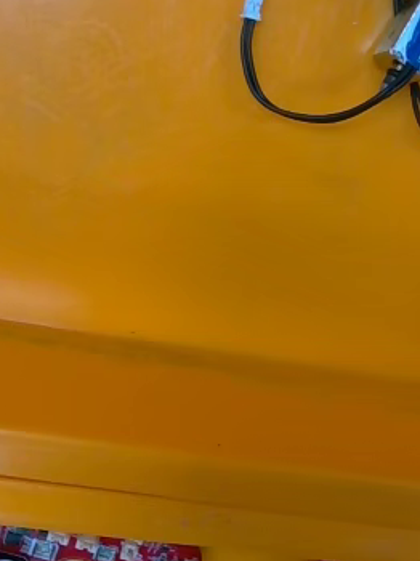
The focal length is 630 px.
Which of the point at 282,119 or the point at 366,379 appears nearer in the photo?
the point at 282,119

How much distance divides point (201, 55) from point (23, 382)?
11.6cm

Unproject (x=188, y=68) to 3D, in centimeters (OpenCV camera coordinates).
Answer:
(-0.7, -6.7, 20.4)

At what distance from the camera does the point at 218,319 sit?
0.228 m

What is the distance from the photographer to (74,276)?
0.721ft

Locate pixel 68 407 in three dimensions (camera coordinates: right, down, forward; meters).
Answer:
(-0.041, 0.037, 0.180)

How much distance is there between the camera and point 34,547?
0.785ft

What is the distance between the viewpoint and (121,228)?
8.53 inches

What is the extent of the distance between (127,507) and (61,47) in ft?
0.463

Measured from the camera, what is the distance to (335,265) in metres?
0.226

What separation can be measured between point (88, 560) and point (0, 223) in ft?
0.443

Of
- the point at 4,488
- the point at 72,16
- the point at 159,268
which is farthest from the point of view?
the point at 159,268

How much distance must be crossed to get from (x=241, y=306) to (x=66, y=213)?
6.9 cm

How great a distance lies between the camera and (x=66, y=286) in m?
0.221

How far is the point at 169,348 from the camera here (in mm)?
229

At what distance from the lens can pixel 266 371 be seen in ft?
0.751

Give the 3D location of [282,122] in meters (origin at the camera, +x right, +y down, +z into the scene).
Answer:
(0.024, -0.052, 0.211)

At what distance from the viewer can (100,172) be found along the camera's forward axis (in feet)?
0.692

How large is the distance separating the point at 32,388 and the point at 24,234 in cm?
5.7

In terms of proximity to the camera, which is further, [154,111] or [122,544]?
[122,544]

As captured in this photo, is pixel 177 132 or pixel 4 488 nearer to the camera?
pixel 4 488

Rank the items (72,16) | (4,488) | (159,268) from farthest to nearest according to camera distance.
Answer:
1. (159,268)
2. (72,16)
3. (4,488)

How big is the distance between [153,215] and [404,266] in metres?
0.092
